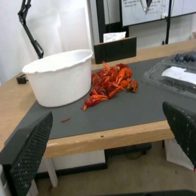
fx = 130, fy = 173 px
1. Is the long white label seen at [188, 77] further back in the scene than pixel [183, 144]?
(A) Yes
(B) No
A
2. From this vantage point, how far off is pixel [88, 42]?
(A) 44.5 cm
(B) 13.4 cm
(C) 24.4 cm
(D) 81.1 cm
D
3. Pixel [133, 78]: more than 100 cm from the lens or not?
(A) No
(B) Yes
A
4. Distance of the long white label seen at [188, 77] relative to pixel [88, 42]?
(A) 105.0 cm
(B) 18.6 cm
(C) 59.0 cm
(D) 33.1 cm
C
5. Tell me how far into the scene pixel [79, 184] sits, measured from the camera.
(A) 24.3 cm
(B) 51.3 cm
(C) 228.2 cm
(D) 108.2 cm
D
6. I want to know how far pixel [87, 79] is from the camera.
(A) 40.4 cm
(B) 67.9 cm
A
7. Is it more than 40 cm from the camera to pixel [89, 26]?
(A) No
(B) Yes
B
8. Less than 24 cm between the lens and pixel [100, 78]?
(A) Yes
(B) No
B
